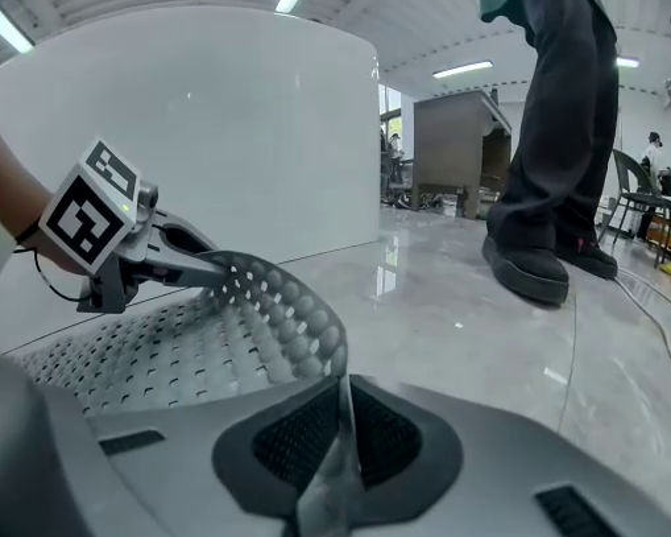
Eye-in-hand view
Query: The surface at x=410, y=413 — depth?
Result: 2.4 in
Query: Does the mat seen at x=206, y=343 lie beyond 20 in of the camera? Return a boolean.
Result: false
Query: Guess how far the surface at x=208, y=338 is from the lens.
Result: 8.0 in
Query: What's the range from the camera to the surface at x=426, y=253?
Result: 18.1 in
